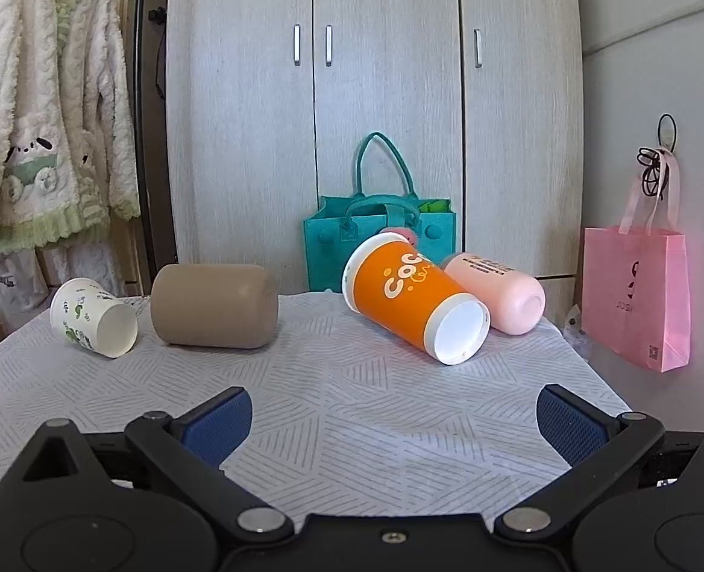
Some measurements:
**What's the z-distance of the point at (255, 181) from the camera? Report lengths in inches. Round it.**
39 inches

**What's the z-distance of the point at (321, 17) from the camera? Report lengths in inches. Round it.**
35 inches

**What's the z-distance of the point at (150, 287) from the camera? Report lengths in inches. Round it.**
47 inches

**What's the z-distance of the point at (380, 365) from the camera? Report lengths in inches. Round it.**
14 inches

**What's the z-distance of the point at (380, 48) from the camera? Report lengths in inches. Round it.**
36 inches

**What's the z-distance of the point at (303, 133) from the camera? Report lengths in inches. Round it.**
38 inches

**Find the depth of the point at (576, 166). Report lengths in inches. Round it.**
41 inches

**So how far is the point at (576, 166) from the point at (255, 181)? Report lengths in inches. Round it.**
32 inches

